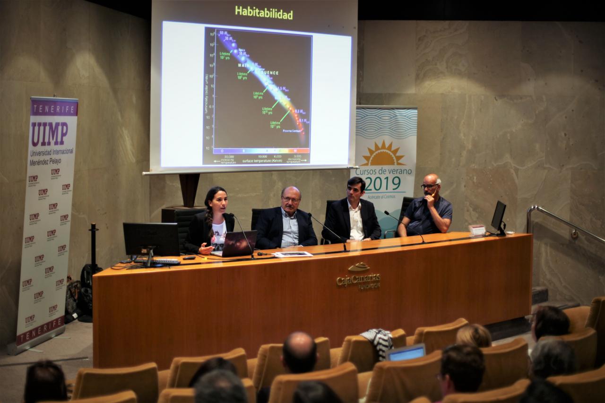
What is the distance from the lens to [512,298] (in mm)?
5785

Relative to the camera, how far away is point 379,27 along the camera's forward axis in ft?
26.7

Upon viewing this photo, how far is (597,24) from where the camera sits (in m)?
8.09

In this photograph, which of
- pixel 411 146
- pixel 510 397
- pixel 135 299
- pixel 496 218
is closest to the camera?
pixel 510 397

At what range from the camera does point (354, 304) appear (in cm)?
485

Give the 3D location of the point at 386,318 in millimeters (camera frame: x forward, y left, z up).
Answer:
(5008, -625, -873)

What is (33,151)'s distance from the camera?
5156 mm

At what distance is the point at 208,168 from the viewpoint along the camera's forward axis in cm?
632

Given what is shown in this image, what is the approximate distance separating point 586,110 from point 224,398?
725cm

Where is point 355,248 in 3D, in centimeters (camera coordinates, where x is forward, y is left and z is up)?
(516, -41, -36)

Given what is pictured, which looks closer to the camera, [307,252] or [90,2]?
[307,252]

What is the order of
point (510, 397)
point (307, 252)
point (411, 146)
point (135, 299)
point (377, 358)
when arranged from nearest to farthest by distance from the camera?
point (510, 397)
point (377, 358)
point (135, 299)
point (307, 252)
point (411, 146)

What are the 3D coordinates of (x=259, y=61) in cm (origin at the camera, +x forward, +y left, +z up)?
(645, 41, 134)

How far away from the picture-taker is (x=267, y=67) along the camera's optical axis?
6.50m

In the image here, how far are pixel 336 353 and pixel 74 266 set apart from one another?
147 inches

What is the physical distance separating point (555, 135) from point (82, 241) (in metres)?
5.59

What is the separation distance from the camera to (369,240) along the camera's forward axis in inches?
229

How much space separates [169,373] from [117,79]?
486cm

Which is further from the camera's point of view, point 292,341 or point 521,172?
point 521,172

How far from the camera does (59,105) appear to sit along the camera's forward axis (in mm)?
5395

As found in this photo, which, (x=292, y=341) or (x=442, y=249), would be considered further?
(x=442, y=249)

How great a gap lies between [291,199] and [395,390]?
3.11 metres

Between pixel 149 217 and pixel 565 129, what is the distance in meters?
5.10
